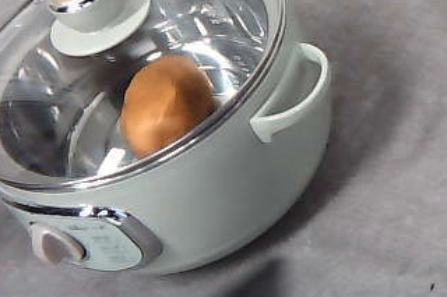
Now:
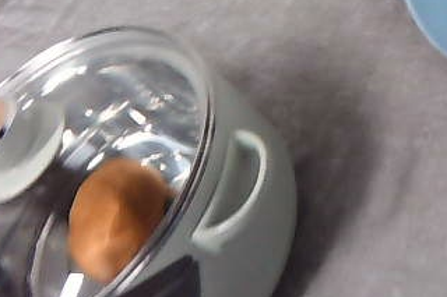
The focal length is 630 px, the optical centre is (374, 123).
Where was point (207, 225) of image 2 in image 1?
[265, 114]
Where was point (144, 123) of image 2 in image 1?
[205, 35]
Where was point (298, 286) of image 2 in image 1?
[317, 202]
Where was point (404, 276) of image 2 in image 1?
[418, 208]
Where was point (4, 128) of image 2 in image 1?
out of view
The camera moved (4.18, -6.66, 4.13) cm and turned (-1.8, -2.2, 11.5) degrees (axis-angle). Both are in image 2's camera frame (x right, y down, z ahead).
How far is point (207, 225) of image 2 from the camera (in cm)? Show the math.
Same point in image 1: (265, 114)
Lens distortion: small
Without the rotation = (265, 114) rotated by (1.8, 2.2, -11.5) degrees = (288, 114)
Shift in y = 114 - 225 = -111 px
Pixels from centre = 114 - 123 = -9 px
Depth = (focal length · move down - pixels from centre · move ahead) / shift = (630 · (-6.66) - (-9) · 4.13) / (-111) = (-4195.8 - (-37.17)) / (-111) = -4158.63 / (-111) = 37.5 cm
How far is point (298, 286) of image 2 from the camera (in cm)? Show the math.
Same point in image 1: (317, 202)
Lens distortion: small
Without the rotation = (317, 202) rotated by (1.8, 2.2, -11.5) degrees = (356, 189)
Shift in y = 189 - 286 = -97 px
Pixels from centre = 189 - 123 = 66 px
Depth = (focal length · move down - pixels from centre · move ahead) / shift = (630 · (-6.66) - 66 · 4.13) / (-97) = (-4195.8 - 272.58) / (-97) = -4468.38 / (-97) = 46.1 cm
